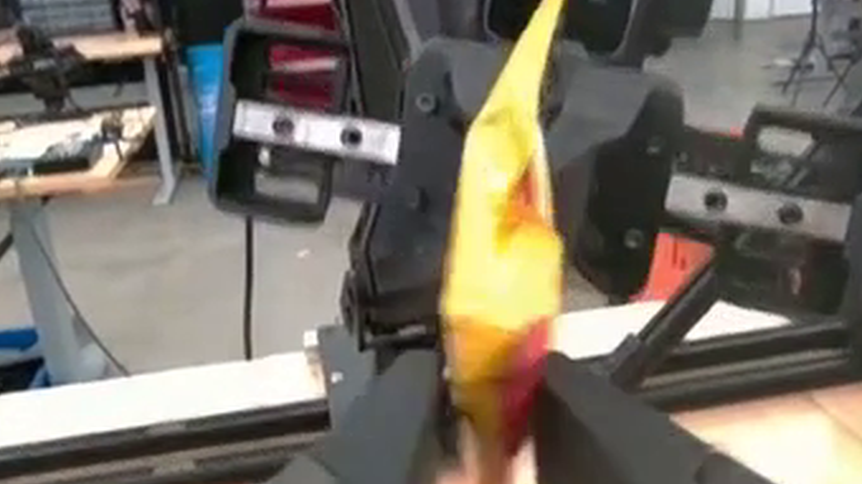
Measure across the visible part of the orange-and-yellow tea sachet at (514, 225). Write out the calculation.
Physical size ≈ 1.2 cm
Opposite edges: (453, 217), (556, 231)
Apparent size = √((556 - 453)² + (231 - 217)²) = 104 px
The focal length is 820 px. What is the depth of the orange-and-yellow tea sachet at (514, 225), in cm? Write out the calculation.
Depth = focal length · physical size / apparent size = 820 · 1.2 / 104 = 9.5 cm
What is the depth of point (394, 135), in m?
0.24
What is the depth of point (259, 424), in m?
0.61
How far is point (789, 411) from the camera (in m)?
0.60
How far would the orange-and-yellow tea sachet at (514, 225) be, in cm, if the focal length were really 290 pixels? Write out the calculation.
Depth = focal length · physical size / apparent size = 290 · 1.2 / 104 = 3.3 cm
